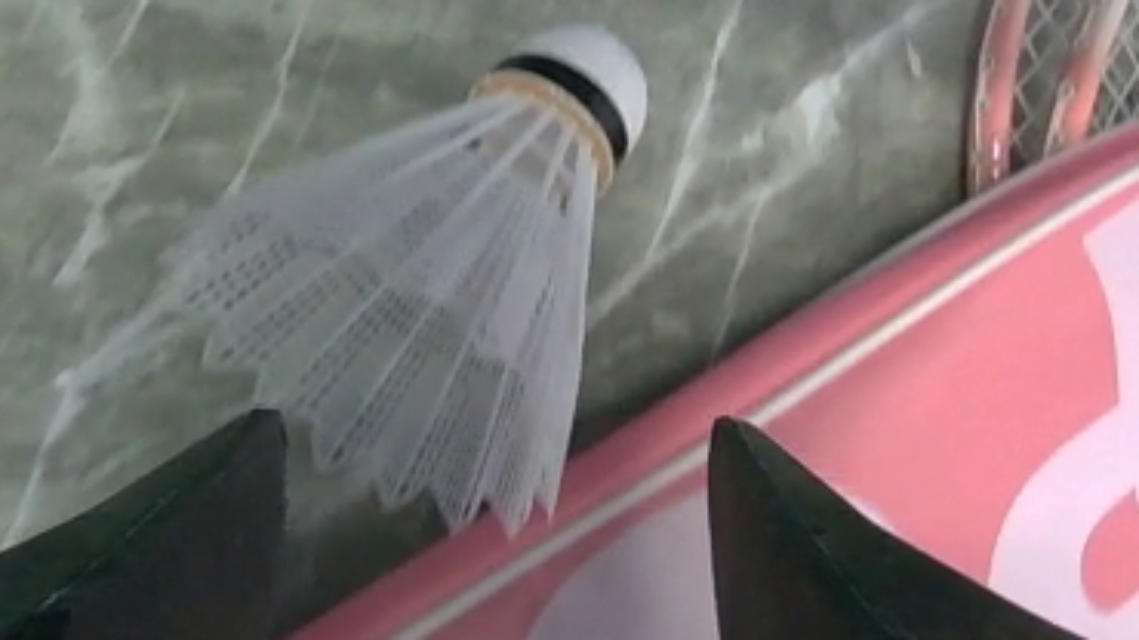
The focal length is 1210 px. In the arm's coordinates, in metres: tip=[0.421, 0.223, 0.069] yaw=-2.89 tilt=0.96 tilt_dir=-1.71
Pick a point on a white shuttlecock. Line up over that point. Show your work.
White shuttlecock: at (426, 383)
Where the gripper would land: (342, 408)
Error right in the image ≈ 0.012 m
Error up in the image ≈ 0.004 m
Image right, in the arm's axes = (cos(yaw), sin(yaw)) = (cos(-2.89), sin(-2.89)) = (-0.969, -0.249)
Image up, in the arm's axes = (-sin(yaw), cos(yaw)) = (0.249, -0.969)
Move = error right · image right + error up · image up = 0.012 · (-0.969, -0.249) + 0.004 · (0.249, -0.969) = (-0.011, -0.007) m
Goal = tip + move = (0.421, 0.223) + (-0.011, -0.007) = (0.410, 0.216) m
Length of the move = √((-0.011)² + (-0.007)²) = 0.013 m
Lined up before moving (within 0.02 m)? 0.013 < 0.02, so yes
